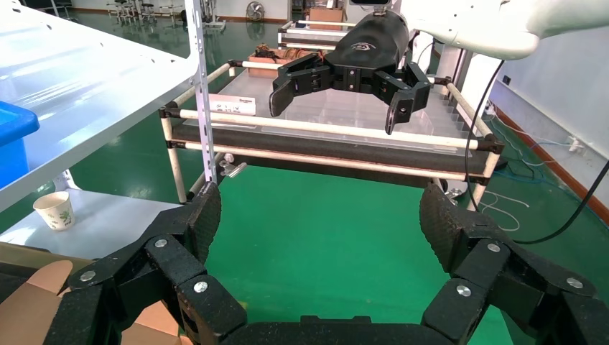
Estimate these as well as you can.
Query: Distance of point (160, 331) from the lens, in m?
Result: 0.387 meters
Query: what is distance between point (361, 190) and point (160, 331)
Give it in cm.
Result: 52.1 centimeters
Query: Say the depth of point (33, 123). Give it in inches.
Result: 13.6 inches
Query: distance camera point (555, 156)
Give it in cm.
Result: 218.9 centimeters
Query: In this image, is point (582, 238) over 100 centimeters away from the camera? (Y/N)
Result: Y
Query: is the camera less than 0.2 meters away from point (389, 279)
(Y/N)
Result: N
